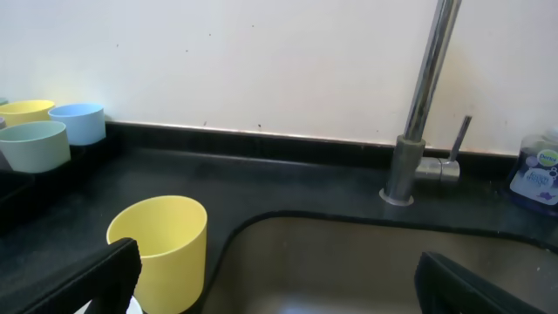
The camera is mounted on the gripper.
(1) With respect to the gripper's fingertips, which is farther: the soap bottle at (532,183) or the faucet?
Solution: the soap bottle
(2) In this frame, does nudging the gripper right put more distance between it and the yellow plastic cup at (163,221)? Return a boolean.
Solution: true
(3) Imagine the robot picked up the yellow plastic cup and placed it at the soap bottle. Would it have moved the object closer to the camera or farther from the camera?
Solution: farther
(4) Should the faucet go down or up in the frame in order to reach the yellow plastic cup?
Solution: down
